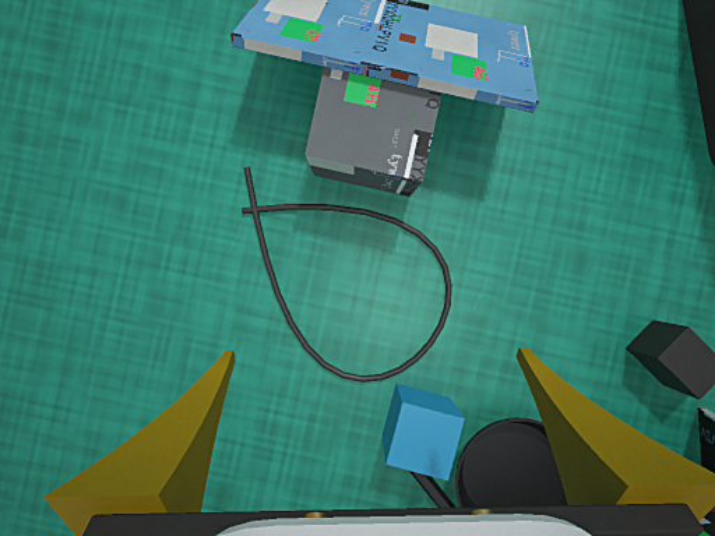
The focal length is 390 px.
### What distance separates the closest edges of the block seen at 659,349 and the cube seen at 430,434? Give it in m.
0.117

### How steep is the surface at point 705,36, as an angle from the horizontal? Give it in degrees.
90

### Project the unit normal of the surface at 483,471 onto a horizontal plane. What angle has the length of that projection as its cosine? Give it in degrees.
90

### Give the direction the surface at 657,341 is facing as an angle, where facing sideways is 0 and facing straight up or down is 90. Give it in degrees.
0

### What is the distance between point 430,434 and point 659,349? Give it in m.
0.144

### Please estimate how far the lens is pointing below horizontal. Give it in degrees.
90

